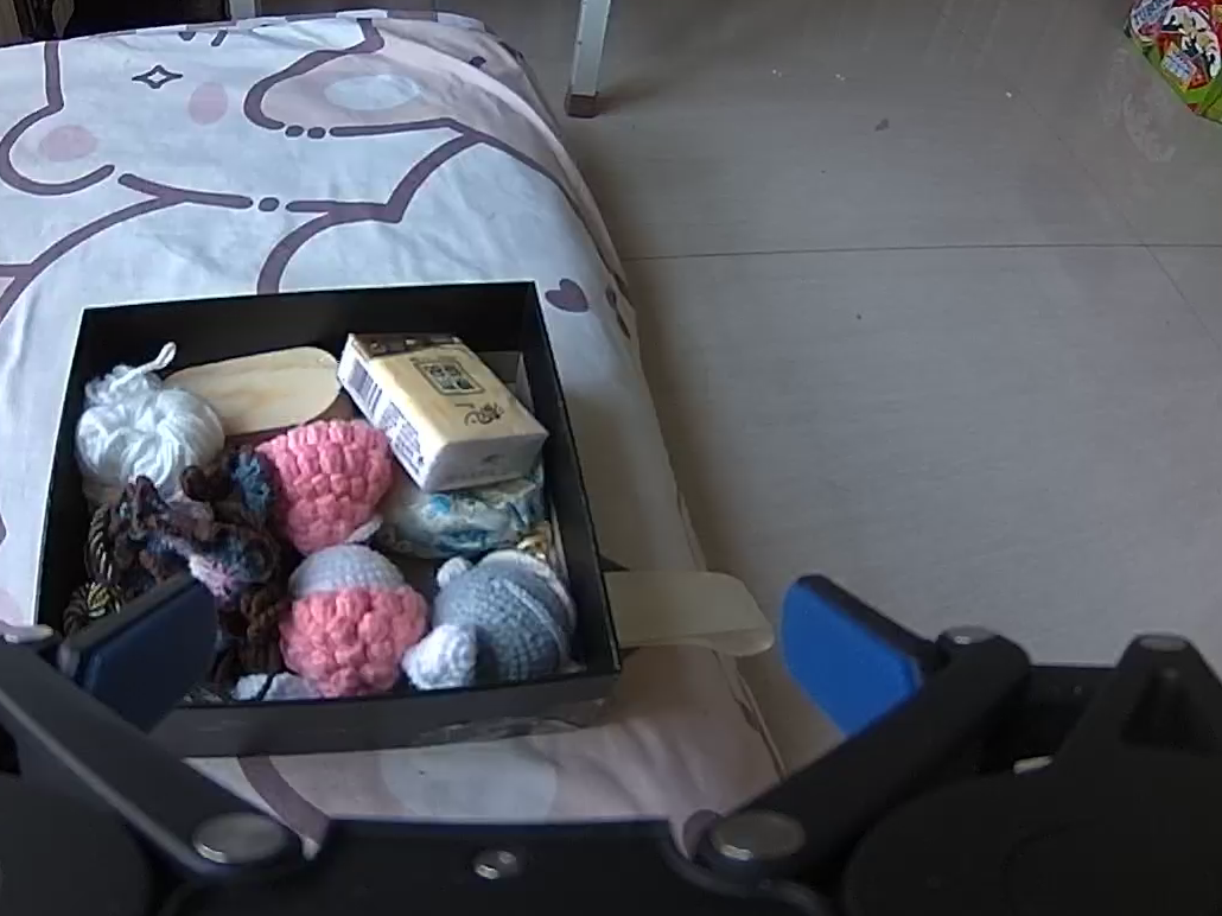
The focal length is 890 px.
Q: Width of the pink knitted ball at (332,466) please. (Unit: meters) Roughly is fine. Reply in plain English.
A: The breadth of the pink knitted ball at (332,466) is about 0.04 m.
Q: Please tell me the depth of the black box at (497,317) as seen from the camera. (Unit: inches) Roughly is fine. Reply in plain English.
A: The black box at (497,317) appears at a camera distance of 16 in.
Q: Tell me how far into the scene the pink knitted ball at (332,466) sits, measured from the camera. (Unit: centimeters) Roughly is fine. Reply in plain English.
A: Looking through the camera, the pink knitted ball at (332,466) is about 32 cm away.
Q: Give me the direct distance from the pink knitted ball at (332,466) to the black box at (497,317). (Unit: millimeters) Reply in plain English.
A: From the pink knitted ball at (332,466) to the black box at (497,317) it is 111 mm.
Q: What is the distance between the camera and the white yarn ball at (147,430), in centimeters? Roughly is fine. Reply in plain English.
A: From the viewpoint of this photo, the white yarn ball at (147,430) is 32 cm away.
